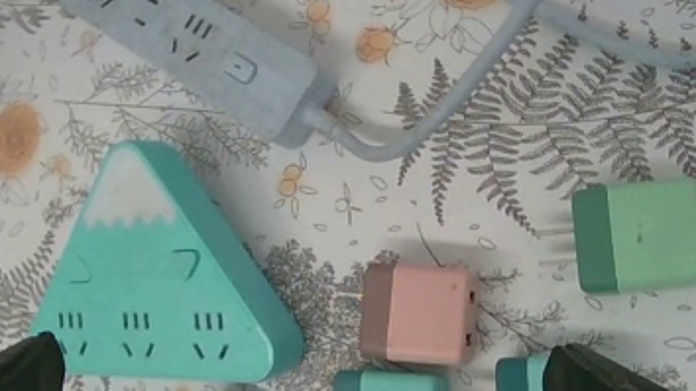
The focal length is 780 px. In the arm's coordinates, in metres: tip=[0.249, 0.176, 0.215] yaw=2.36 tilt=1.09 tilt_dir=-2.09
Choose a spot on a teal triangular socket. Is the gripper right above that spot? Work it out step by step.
Teal triangular socket: pixel (156, 291)
Where the gripper would land: (508, 370)
Offset right in the picture ≈ -0.162 m
Offset up in the picture ≈ 0.038 m
Picture right, in the arm's axes = (cos(yaw), sin(yaw)) = (cos(2.36), sin(2.36)) = (-0.710, 0.704)
Picture up, in the arm's axes = (-sin(yaw), cos(yaw)) = (-0.704, -0.710)
Move = offset right × picture right + offset up × picture up = -0.162 × (-0.710, 0.704) + 0.038 × (-0.704, -0.710) = (0.088, -0.141) m
Goal = tip + move = (0.249, 0.176) + (0.088, -0.141) = (0.337, 0.035) m
Length of the move = √(0.088² + (-0.141)²) = 0.166 m
Lined up (within 0.02 m)? 0.166 ≥ 0.02, so no
